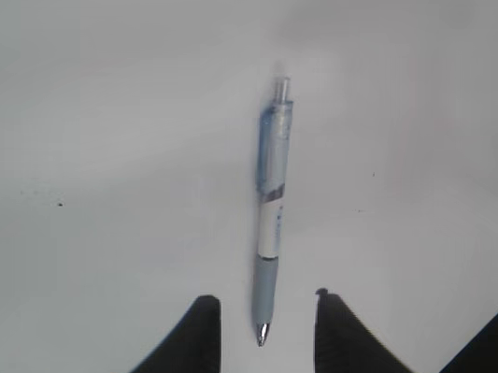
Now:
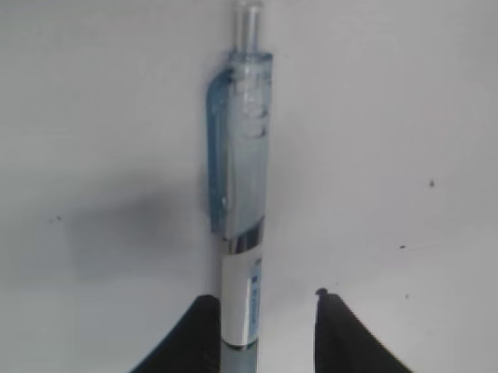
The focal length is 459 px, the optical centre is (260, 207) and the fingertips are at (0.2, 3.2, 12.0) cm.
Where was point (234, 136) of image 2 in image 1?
[272, 139]
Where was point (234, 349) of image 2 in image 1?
[265, 260]
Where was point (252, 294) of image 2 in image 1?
[277, 226]
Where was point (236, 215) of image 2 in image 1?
[270, 180]
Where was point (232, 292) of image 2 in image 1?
[265, 224]
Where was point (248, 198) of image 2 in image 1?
[277, 171]
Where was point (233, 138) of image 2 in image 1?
[271, 140]
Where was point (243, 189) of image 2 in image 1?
[275, 166]
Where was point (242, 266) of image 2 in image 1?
[272, 209]
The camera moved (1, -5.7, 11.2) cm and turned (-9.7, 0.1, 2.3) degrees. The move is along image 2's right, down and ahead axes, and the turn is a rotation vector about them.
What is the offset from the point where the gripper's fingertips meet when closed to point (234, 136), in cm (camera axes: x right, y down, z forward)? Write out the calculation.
Same point in image 1: (272, 139)
Lens distortion: small
Without the rotation = (272, 139) rotated by (9.7, -0.1, -2.3) degrees = (267, 56)
Shift in y = 56 - 136 = -80 px
Pixels from centre = 56 - 207 = -151 px
Depth = (focal length * move down - pixels from centre * move ahead) / shift = (459 * (-5.7) - (-151) * 11.2) / (-80) = (-2616.3 - (-1691.2)) / (-80) = -925.1 / (-80) = 11.6 cm
Right of the camera = (x - centre x) * depth / focal length = (234 - 260) * 11.6 / 459 = -0.7 cm
Down from the camera = (y - centre y) * depth / focal length = (136 - 207) * 11.6 / 459 = -1.8 cm
From the fingertips = (right, down, depth) - fingertips = (-0.7, -1.8, 11.6) - (0.2, 3.2, 12.0) = (-0.9, -5.0, -0.4) cm
Between the fingers? no
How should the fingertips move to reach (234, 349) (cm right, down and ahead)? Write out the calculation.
Same point in image 1: (265, 260)
Lens distortion: small
Without the rotation = (265, 260) rotated by (9.7, -0.1, -2.3) degrees = (265, 182)
Shift in y = 182 - 349 = -167 px
Pixels from centre = 182 - 207 = -25 px
Depth = (focal length * move down - pixels from centre * move ahead) / shift = (459 * (-5.7) - (-25) * 11.2) / (-167) = (-2616.3 - (-280)) / (-167) = -2336.3 / (-167) = 14.0 cm
Right of the camera = (x - centre x) * depth / focal length = (234 - 260) * 14.0 / 459 = -0.8 cm
Down from the camera = (y - centre y) * depth / focal length = (349 - 207) * 14.0 / 459 = 4.3 cm
From the fingertips = (right, down, depth) - fingertips = (-0.8, 4.3, 14.0) - (0.2, 3.2, 12.0) = (-1.0, 1.1, 2.0) cm
Between the fingers? maybe
